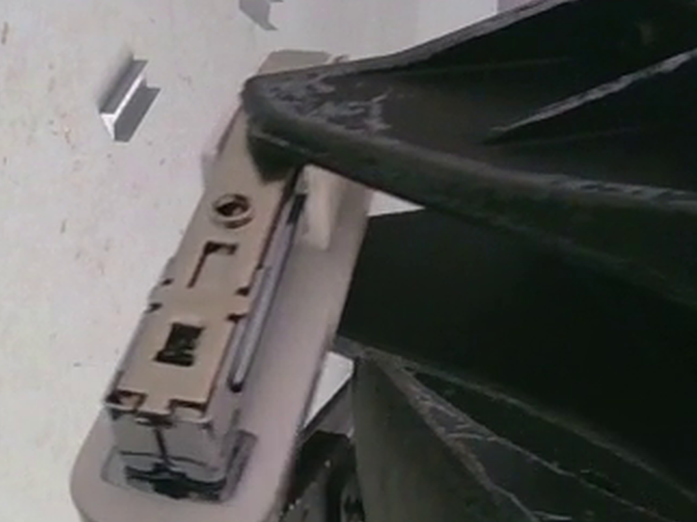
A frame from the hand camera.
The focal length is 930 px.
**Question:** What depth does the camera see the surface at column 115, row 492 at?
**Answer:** 127 mm

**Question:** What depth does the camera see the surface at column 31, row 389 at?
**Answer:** 272 mm

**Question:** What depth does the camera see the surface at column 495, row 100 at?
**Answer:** 163 mm

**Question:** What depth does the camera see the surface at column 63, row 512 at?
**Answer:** 294 mm

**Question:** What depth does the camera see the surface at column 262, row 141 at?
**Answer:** 154 mm

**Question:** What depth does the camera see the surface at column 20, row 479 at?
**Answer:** 271 mm

